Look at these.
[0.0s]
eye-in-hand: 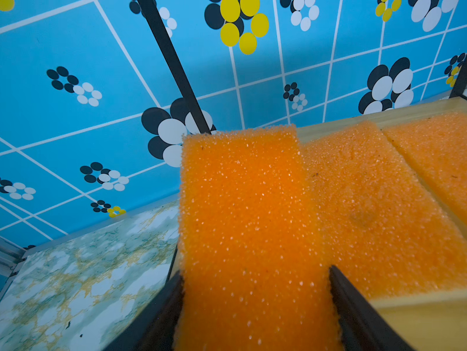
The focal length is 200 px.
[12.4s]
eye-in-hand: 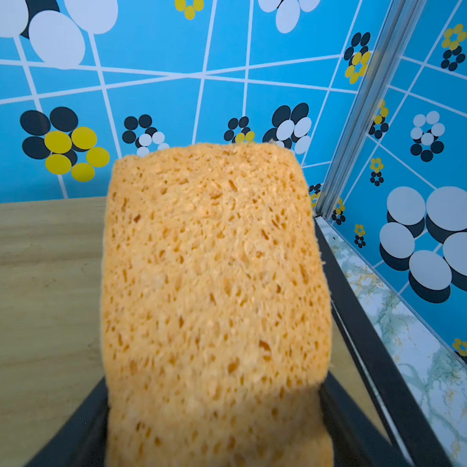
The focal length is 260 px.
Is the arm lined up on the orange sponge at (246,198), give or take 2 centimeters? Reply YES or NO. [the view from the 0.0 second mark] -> NO
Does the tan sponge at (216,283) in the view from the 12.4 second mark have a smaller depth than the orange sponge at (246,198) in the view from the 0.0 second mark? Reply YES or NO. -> YES
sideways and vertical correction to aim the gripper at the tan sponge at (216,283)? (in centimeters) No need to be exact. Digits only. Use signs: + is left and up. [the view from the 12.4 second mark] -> 0, 4
